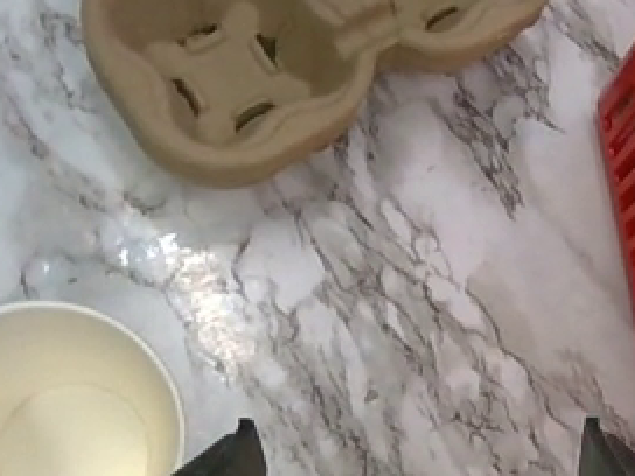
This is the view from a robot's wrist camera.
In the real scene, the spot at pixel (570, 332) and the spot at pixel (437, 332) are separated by 7.1 cm, point to point.
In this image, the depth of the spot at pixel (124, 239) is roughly 43.3 cm.
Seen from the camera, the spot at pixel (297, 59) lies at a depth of 43.3 cm.
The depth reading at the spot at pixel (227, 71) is 43.6 cm.
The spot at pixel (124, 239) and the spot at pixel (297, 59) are 11.3 cm apart.
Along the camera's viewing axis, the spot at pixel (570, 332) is 45.2 cm out.
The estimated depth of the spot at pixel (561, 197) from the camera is 47.2 cm.
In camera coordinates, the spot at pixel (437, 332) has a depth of 44.2 cm.
